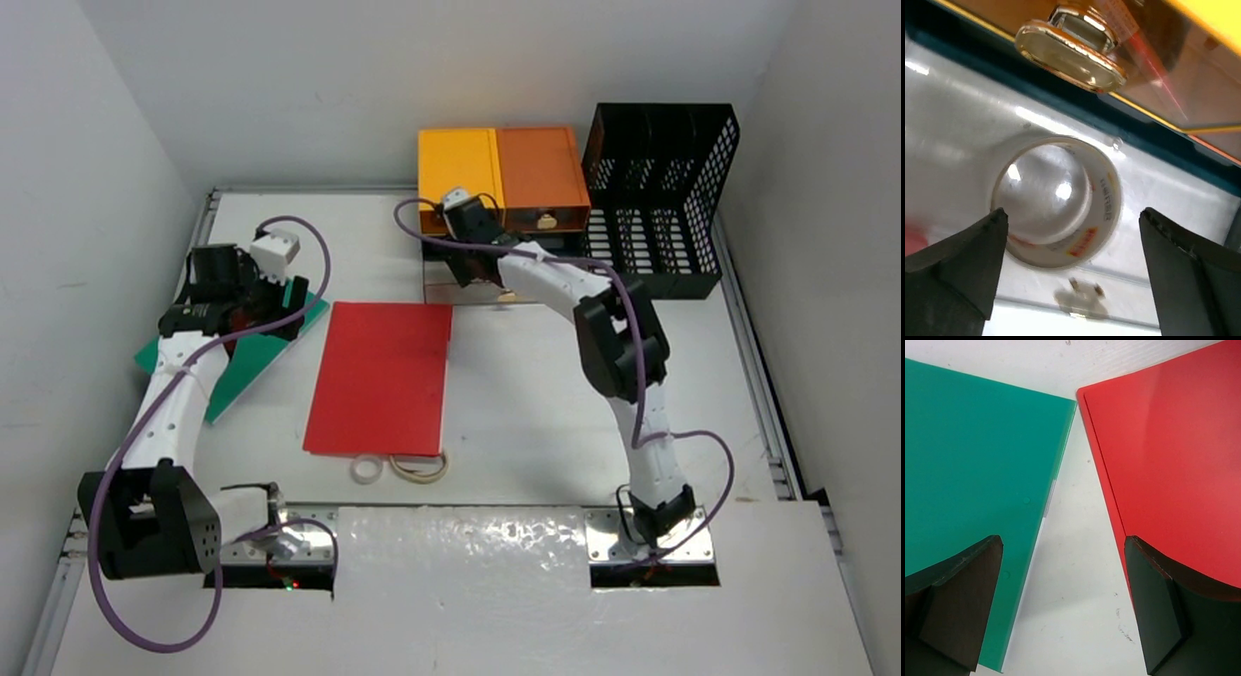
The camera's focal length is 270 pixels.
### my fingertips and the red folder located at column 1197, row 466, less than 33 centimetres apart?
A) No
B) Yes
B

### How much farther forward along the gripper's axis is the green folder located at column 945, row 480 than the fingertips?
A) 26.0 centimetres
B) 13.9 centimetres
B

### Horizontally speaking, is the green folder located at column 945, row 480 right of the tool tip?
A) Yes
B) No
B

